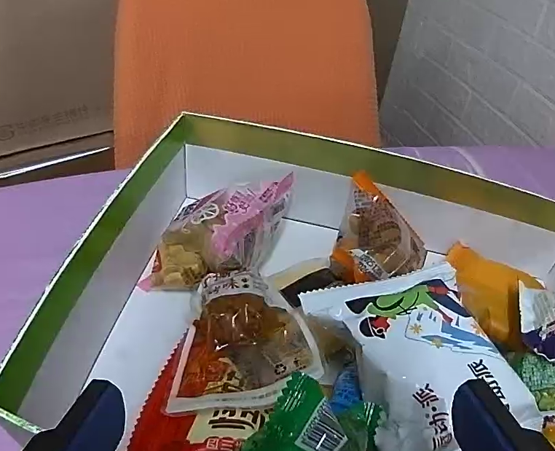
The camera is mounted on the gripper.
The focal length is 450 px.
Measured from the camera, the closer of pixel (14,217) and pixel (138,103) is pixel (14,217).
Pixel (39,395) has a depth from the camera of 15.5 centimeters.
Pixel (71,271) lies at a distance from pixel (39,395) of about 5.4 centimeters.
In camera coordinates, pixel (138,24) has a depth of 49.3 centimeters.
The camera is separated from pixel (272,356) by 17.9 centimeters.
The actual distance between pixel (138,24) and pixel (10,277) is close to 37.3 centimeters.
